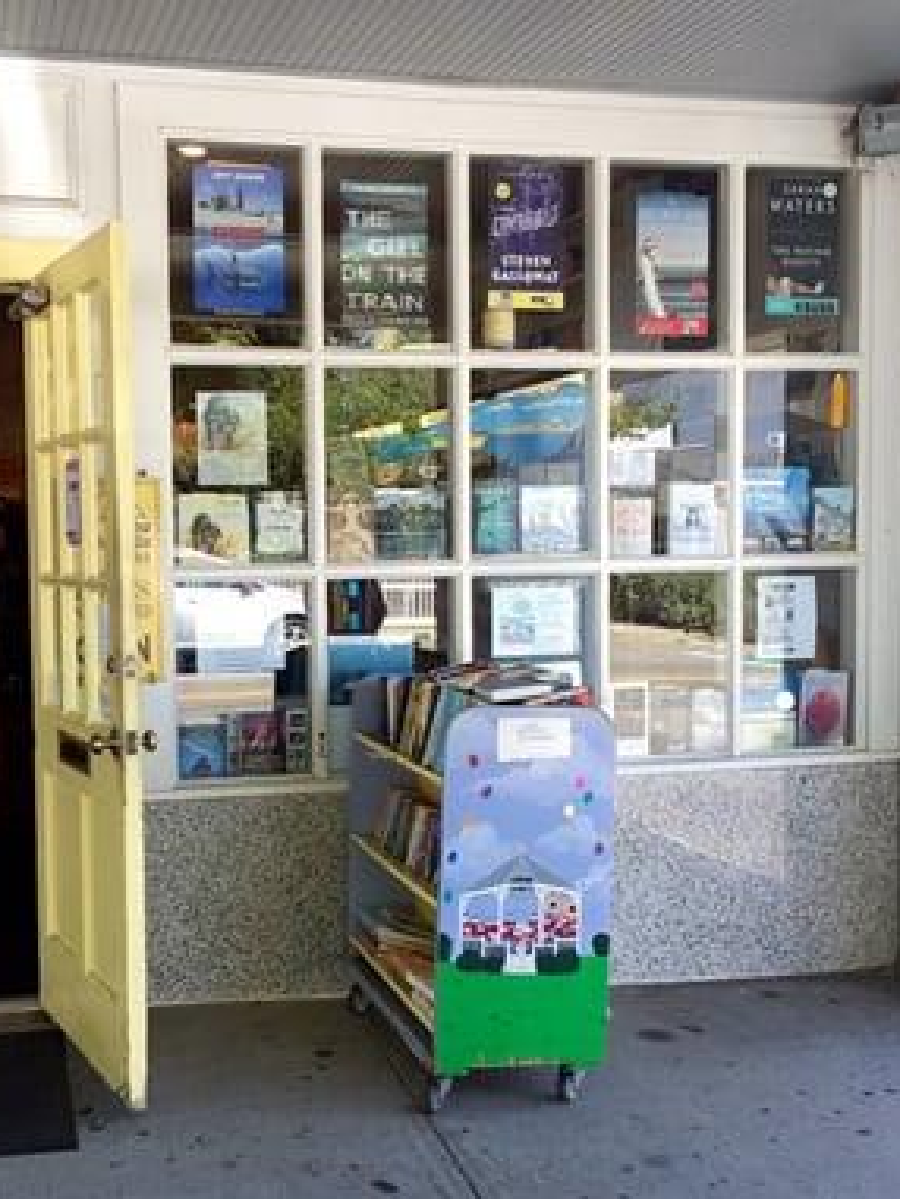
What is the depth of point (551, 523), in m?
4.590
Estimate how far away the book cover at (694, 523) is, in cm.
466.0
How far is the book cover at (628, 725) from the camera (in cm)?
467.6
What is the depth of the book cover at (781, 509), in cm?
473.0
